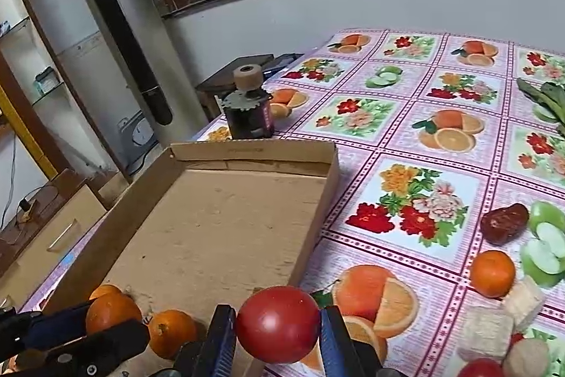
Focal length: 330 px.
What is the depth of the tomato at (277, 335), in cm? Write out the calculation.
Actual span ~ 2.7 cm
Opposite edges: (277, 286), (277, 363)
Span in the image = 363 - 286 = 77 px
Depth = focal length * actual span / span in the image = 330 * 2.7 / 77 = 11.6 cm
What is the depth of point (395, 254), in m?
0.240
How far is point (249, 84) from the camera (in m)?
0.356
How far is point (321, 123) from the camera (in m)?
0.396
